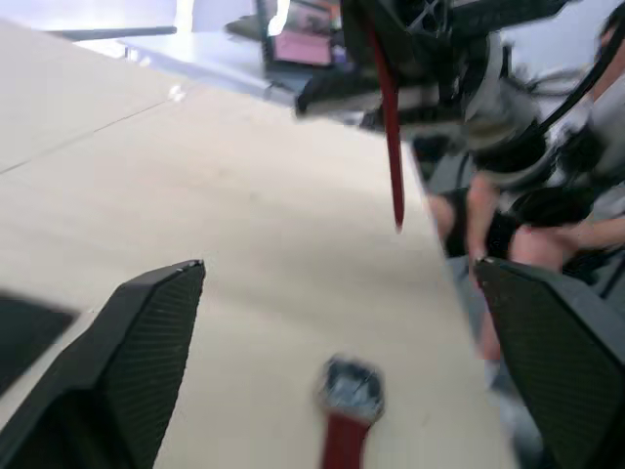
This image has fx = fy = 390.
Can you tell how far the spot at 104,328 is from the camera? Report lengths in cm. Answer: 6.4 cm.
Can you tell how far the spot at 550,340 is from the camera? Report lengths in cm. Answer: 7.1 cm.
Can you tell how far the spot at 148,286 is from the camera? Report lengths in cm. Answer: 7.4 cm.
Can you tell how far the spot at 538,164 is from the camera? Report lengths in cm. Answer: 31.1 cm.
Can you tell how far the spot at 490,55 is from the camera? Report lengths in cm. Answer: 20.9 cm.
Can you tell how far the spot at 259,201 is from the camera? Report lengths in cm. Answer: 33.7 cm.
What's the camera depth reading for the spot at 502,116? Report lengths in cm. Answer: 27.2 cm.
